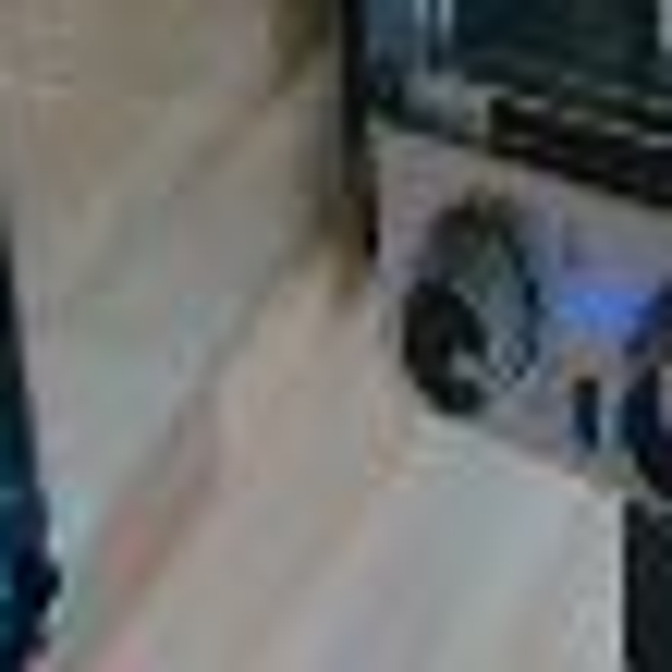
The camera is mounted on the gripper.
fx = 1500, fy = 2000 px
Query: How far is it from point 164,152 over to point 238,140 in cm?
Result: Just about 3.1 cm.
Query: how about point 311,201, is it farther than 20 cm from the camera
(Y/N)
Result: Y
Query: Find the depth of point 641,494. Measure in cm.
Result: Point 641,494 sits about 40.9 cm away.
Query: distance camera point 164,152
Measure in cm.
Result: Approximately 36.6 cm.
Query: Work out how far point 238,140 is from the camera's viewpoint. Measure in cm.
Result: Point 238,140 sits about 39.3 cm away.
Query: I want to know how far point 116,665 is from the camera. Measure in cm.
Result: 40.0 cm from the camera.
